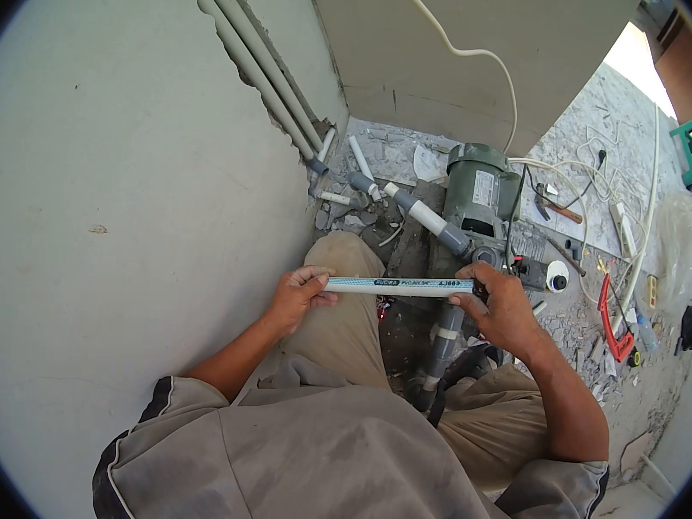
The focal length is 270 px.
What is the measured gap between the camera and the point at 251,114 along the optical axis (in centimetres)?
36.9

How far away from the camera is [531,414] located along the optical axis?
30.6 centimetres

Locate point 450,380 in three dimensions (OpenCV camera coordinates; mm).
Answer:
(297, 351, 668)

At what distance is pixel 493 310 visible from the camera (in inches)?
11.01

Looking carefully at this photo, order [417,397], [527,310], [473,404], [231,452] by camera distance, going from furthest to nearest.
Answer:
[417,397] → [473,404] → [527,310] → [231,452]

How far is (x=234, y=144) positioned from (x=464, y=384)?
0.751 metres

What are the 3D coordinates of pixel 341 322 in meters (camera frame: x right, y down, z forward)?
(-0.009, 0.126, 0.526)

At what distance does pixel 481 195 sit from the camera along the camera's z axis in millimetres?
497

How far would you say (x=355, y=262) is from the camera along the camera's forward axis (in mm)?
598

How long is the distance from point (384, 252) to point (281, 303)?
0.431 metres

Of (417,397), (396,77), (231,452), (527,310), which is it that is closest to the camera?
(231,452)

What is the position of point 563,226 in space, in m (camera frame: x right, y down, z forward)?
(0.718, -0.103, 0.655)

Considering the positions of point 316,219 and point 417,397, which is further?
point 316,219

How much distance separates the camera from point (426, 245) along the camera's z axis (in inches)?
26.19

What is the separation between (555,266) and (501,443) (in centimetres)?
54.7

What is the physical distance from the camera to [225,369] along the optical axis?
14.18 inches

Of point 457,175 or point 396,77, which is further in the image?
point 396,77

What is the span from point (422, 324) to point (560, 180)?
69.6 centimetres

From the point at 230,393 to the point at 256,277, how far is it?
0.891 feet

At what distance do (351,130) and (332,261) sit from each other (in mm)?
498

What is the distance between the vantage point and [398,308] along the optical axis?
2.514ft

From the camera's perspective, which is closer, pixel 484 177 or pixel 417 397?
pixel 484 177

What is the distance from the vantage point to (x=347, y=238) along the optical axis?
62.7cm
